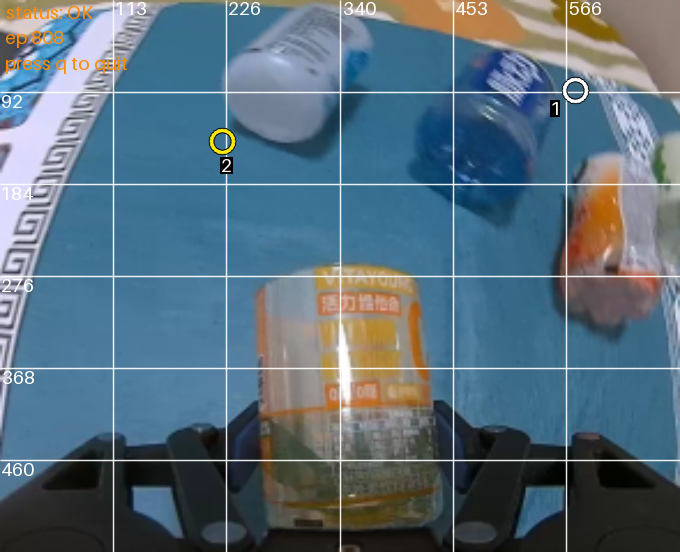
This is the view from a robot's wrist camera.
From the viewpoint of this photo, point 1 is 30.5 centimetres away.
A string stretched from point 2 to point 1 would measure 29.5 centimetres.
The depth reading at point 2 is 23.0 centimetres.
